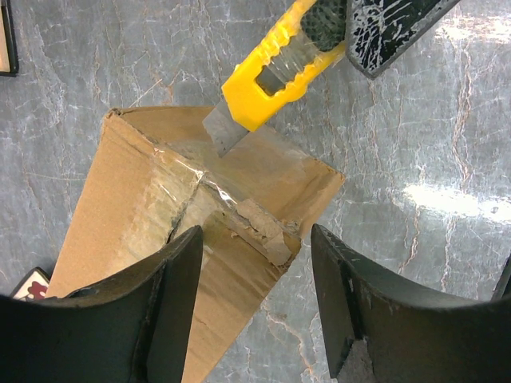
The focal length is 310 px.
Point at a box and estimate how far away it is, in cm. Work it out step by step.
Pixel: (158, 181)
Endpoints: (90, 168), (274, 284)
Apparent size = √((274 - 90)² + (284 - 168)²) = 218 px
Physical size ≈ 10.8 cm
Distance from the camera = focal length × physical size / apparent size = 310 × 10.8 / 218 = 15.4 cm
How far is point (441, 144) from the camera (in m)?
0.226
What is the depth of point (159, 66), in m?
0.281
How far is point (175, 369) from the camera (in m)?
0.101
